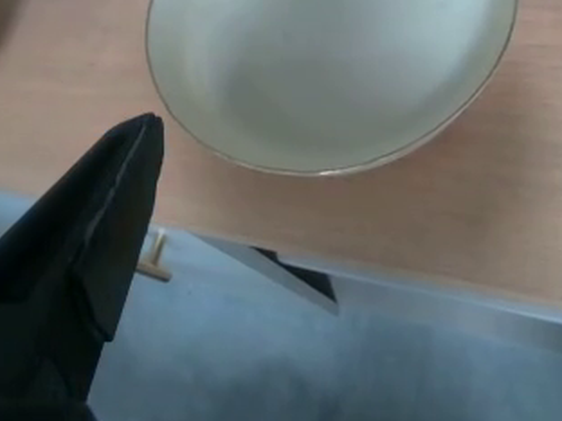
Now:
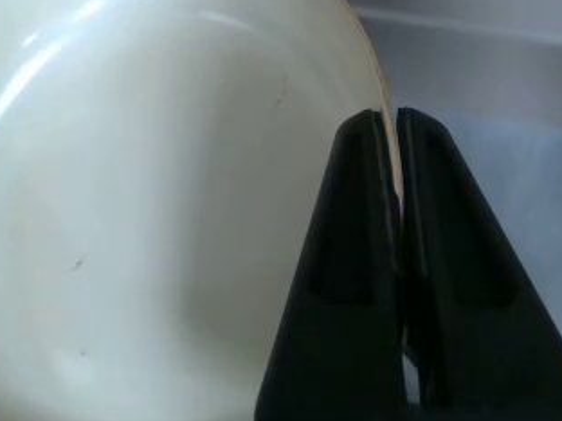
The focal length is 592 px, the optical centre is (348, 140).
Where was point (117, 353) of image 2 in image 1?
out of view
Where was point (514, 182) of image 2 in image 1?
[471, 387]
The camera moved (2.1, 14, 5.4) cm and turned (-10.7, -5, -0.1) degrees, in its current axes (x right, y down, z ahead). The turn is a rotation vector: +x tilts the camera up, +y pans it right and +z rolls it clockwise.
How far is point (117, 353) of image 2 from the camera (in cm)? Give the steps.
Match in image 1: out of view, so can't triangulate
Depth ≈ 14.9 cm
